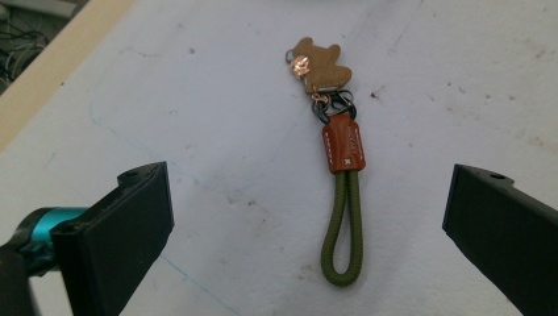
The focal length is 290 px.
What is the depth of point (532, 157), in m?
0.17
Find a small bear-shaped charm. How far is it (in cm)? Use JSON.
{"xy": [324, 75], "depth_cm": 20.5}
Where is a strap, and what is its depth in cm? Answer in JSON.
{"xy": [344, 279], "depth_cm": 16.1}
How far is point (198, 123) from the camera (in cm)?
21.9
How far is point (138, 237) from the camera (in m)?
0.07
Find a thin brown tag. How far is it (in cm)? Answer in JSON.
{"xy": [340, 132], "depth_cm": 18.3}
